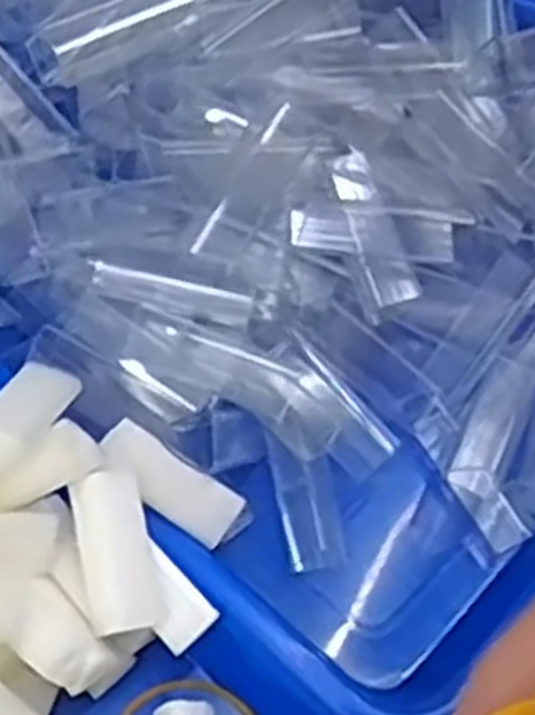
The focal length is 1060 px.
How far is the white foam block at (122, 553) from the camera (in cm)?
30.4
